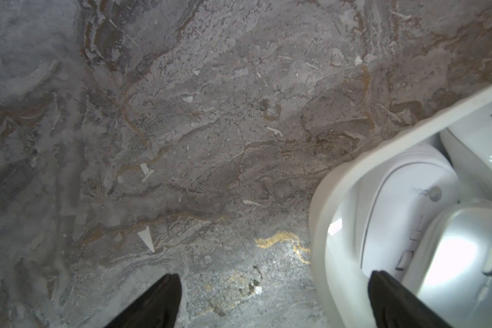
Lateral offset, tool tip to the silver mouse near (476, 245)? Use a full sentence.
The side offset from the fingertips to the silver mouse near (476, 245) works out to 11.0 centimeters right.
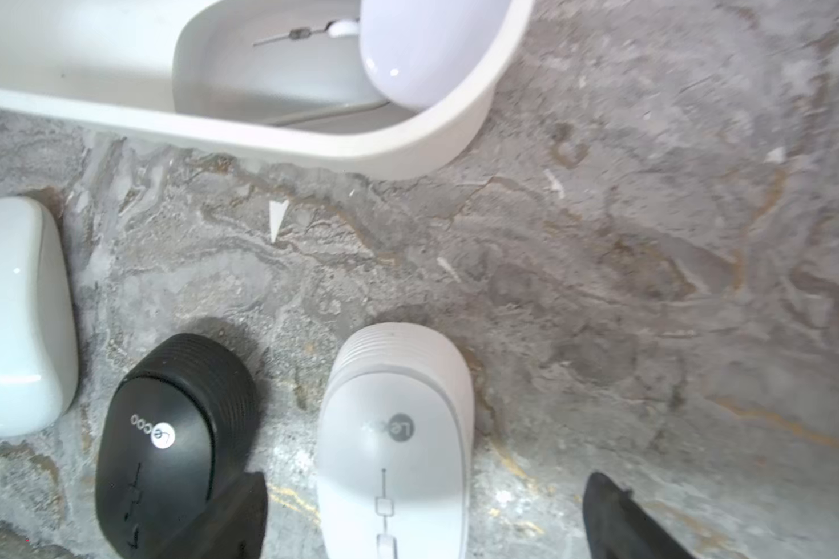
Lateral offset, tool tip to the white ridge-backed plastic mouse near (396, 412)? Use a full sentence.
The side offset from the fingertips to the white ridge-backed plastic mouse near (396, 412) works out to 1.1 centimeters left.
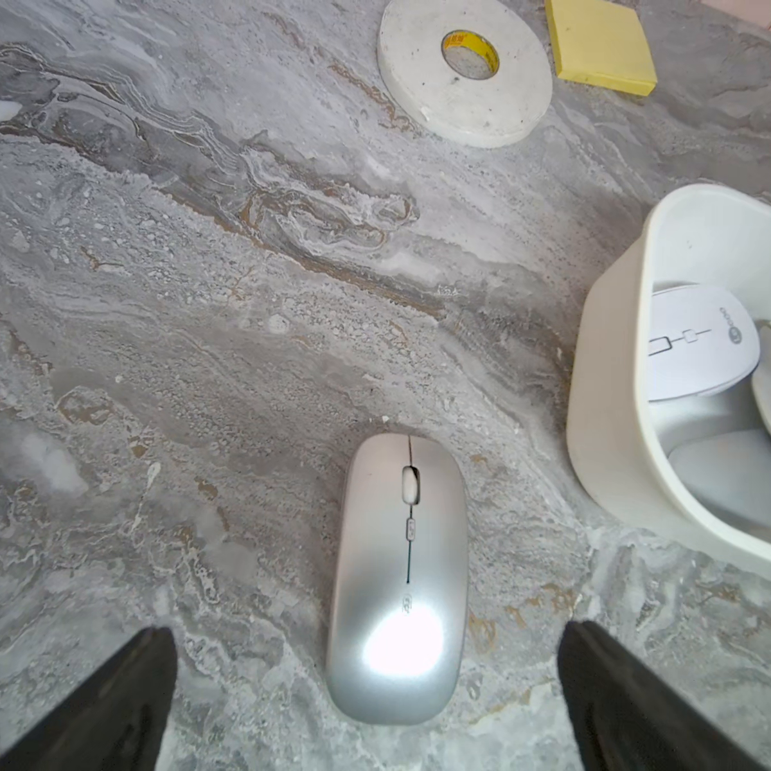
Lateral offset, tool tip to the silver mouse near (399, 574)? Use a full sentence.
The side offset from the fingertips to the silver mouse near (399, 574) works out to 1.2 centimeters right.
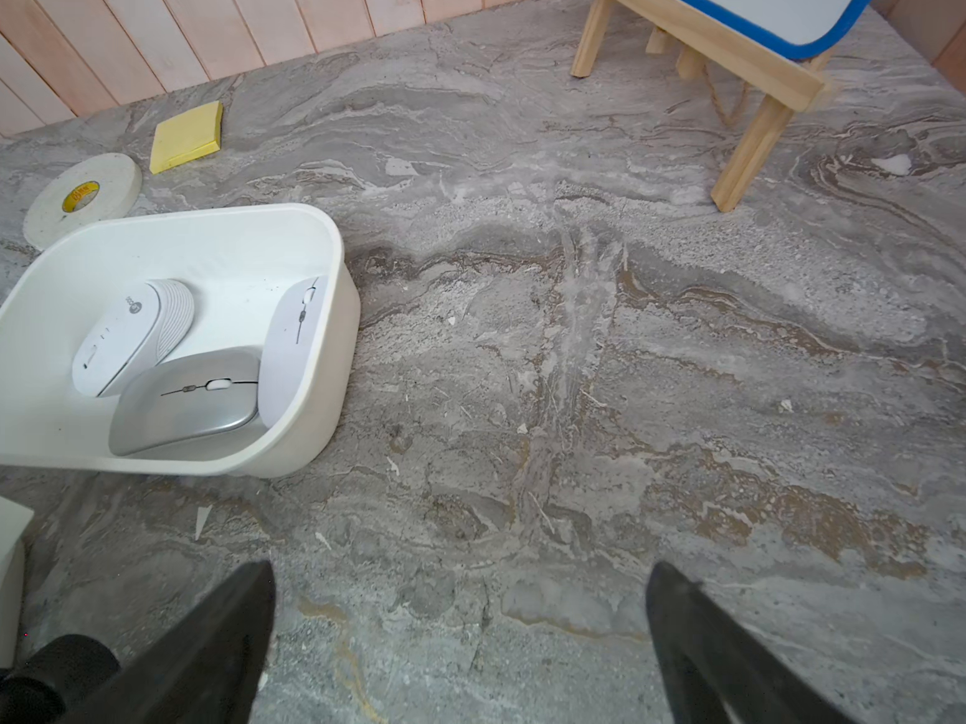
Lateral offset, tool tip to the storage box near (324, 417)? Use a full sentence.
The side offset from the fingertips to the storage box near (324, 417) works out to 7.9 centimeters left.
